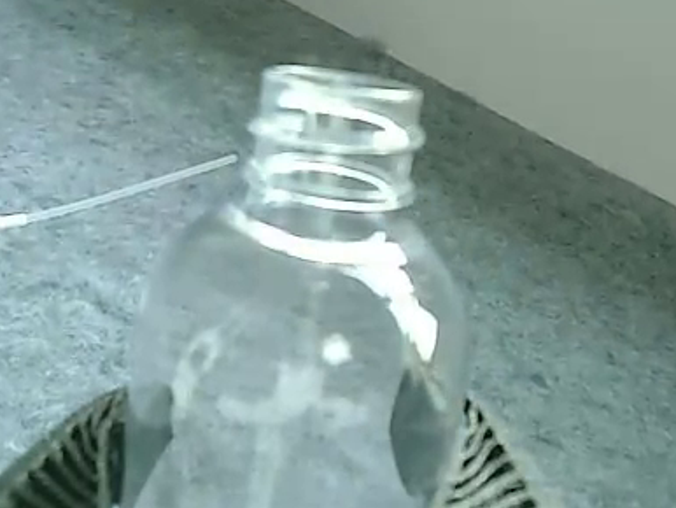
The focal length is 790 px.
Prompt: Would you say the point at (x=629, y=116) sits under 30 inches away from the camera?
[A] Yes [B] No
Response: A

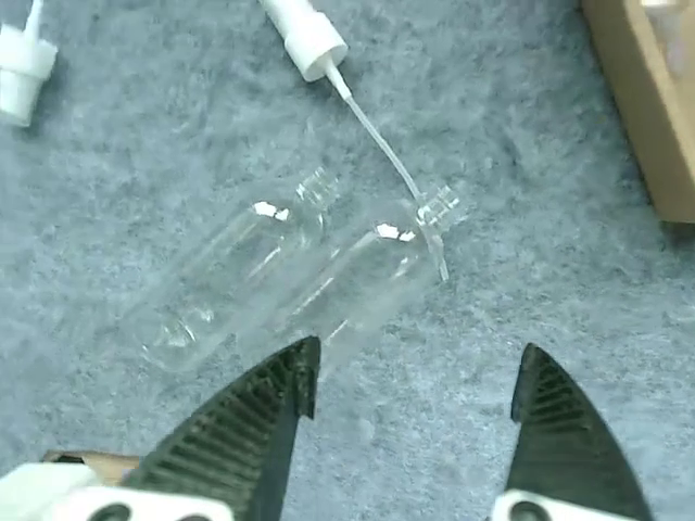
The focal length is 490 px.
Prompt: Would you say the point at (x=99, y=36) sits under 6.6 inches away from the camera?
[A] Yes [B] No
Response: B

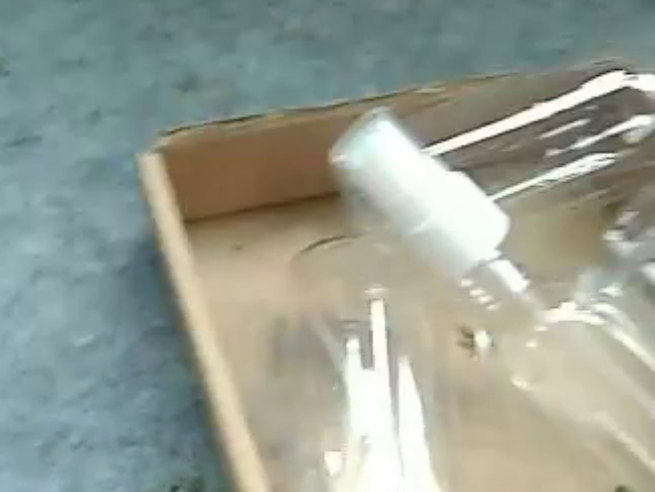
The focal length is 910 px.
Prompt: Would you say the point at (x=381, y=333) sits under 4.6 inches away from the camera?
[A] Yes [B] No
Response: B

